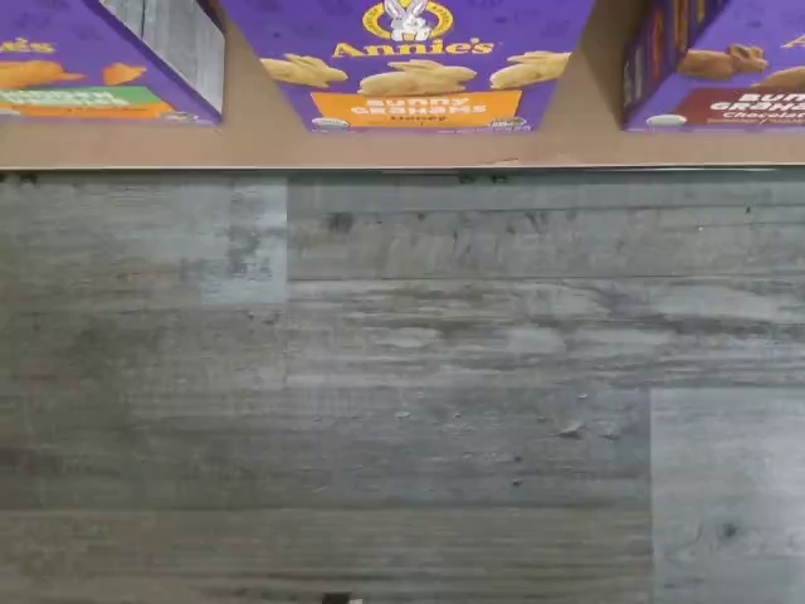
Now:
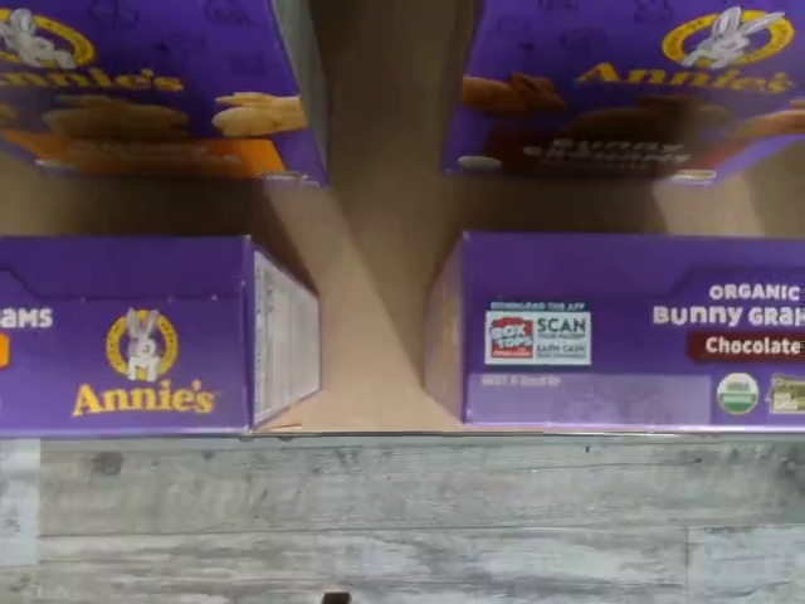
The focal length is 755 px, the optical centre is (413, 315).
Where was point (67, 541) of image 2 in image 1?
[310, 284]
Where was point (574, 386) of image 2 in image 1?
out of view
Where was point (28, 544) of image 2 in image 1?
[278, 286]
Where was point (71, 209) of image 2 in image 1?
out of view
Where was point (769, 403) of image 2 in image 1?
out of view
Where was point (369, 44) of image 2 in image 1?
out of view
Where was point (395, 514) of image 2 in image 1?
[579, 265]
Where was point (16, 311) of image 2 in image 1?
out of view
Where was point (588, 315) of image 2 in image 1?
out of view
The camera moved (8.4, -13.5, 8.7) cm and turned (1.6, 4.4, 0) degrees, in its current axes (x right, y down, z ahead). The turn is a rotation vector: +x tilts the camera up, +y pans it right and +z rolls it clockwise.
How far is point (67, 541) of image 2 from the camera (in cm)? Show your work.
Match in image 1: (310, 284)
Lens distortion: small
Without the rotation = (310, 284) rotated by (-1.6, -4.4, 0) degrees = (250, 305)
Disparity in y = 305 − 541 = -236 px
Pixels from centre = 305 − 315 = -10 px
Depth = (focal length × move down − pixels from centre × move ahead) ÷ disparity = (755 × (-13.5) − (-10) × 8.7) ÷ (-236) = (-10192.5 − (-87)) ÷ (-236) = -10105.5 ÷ (-236) = 42.8 cm
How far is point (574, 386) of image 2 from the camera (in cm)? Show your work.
Match in image 1: out of view, so can't triangulate
Depth by eye ≈ 17.7 cm
